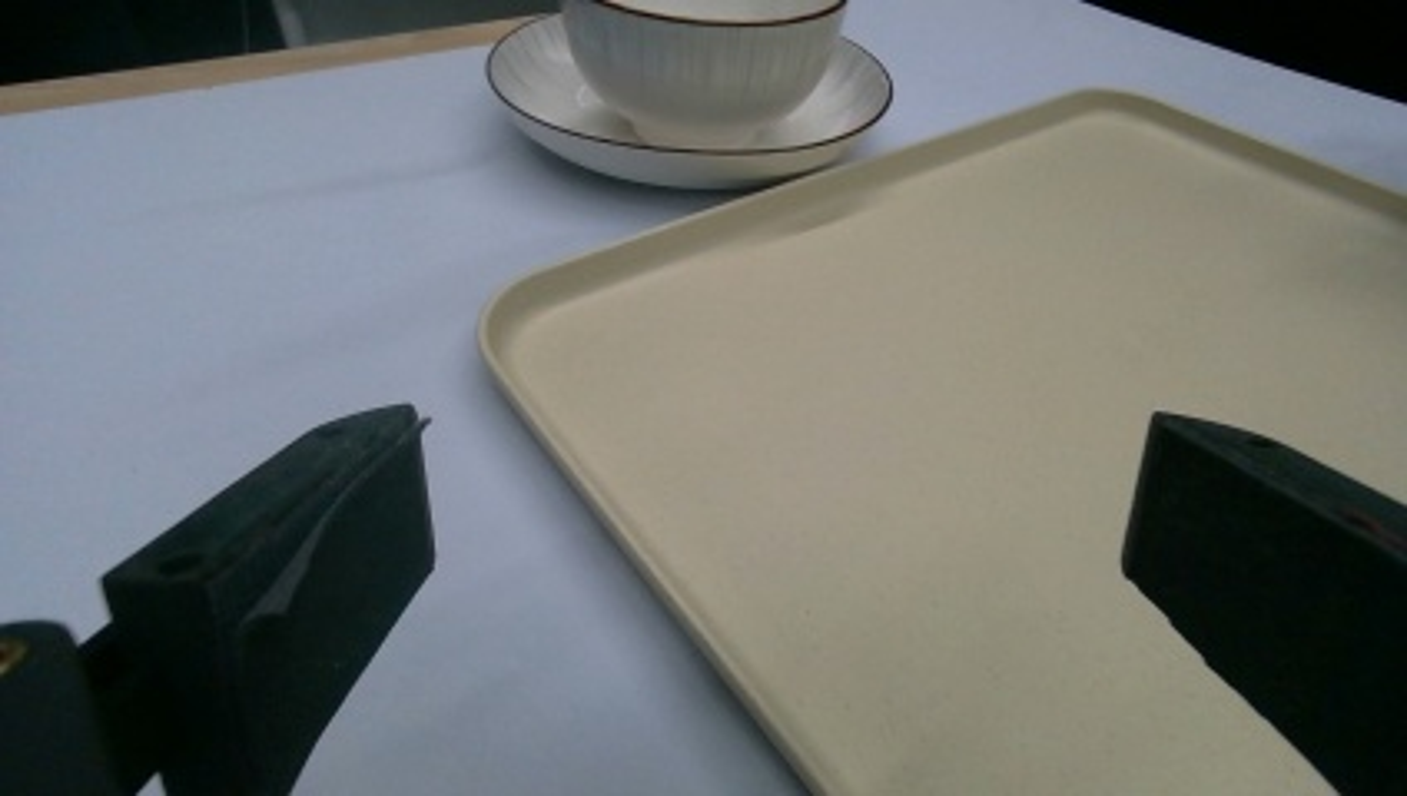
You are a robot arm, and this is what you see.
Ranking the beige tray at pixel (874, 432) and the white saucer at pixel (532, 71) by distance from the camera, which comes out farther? white saucer
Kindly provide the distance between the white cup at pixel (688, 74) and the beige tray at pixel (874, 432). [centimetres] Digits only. 14.7
